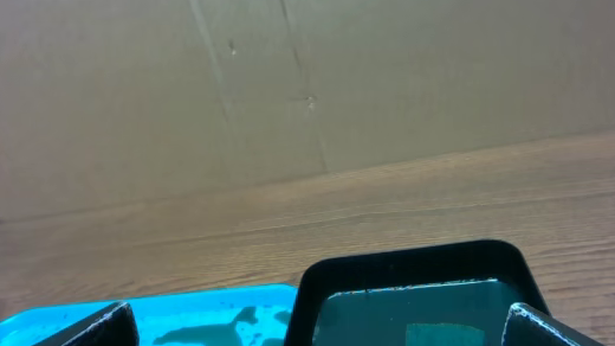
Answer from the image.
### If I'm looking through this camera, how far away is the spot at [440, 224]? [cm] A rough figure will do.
44

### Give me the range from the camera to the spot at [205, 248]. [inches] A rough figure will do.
21

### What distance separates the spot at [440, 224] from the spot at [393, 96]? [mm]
234

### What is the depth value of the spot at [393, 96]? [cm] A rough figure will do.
59

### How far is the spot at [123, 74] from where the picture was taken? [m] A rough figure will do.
0.68

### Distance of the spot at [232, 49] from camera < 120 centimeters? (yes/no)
yes

